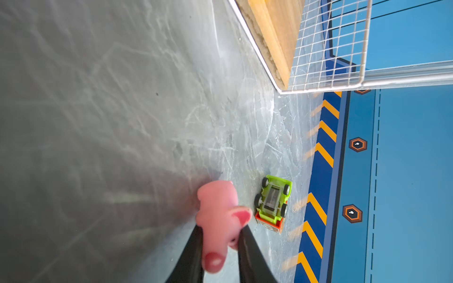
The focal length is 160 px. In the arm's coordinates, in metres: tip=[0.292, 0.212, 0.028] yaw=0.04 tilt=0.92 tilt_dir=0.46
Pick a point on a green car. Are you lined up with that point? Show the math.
Green car: at (273, 199)
Going straight down, the gripper lands at: (196, 214)
Gap right in the picture ≈ 0.095 m
Gap up in the picture ≈ -0.025 m, ignoring height (the point only appears above the landing spot because of the viewpoint)
Picture right, in the arm's axes = (cos(yaw), sin(yaw)) = (cos(0.04), sin(0.04)) = (0.999, 0.040)
Picture up, in the arm's axes = (-sin(yaw), cos(yaw)) = (-0.040, 0.999)
Move = gap right * picture right + gap up * picture up = 0.095 * (0.999, 0.040) + (-0.025) * (-0.040, 0.999) = (0.096, -0.021) m
New position = tip + move = (0.292, 0.212) + (0.096, -0.021) = (0.388, 0.191) m
Length of the move = sqrt(0.096^2 + (-0.021)^2) = 0.098 m
Lined up (within 0.02 m)? 0.098 >= 0.02, so no
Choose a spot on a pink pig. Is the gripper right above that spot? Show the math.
Pink pig: at (217, 210)
Going straight down, the gripper lands at: (196, 214)
Gap right in the picture ≈ -0.006 m, ignoring height (the point only appears right of the landing spot because of the viewpoint)
Gap up in the picture ≈ 0.014 m
Picture right, in the arm's axes = (cos(yaw), sin(yaw)) = (cos(0.04), sin(0.04)) = (0.999, 0.040)
Picture up, in the arm's axes = (-sin(yaw), cos(yaw)) = (-0.040, 0.999)
Move = gap right * picture right + gap up * picture up = -0.006 * (0.999, 0.040) + 0.014 * (-0.040, 0.999) = (-0.007, 0.014) m
New position = tip + move = (0.292, 0.212) + (-0.007, 0.014) = (0.285, 0.226) m
Length of the move = sqrt((-0.007)^2 + 0.014^2) = 0.016 m
Lined up (within 0.02 m)? 0.016 < 0.02, so yes
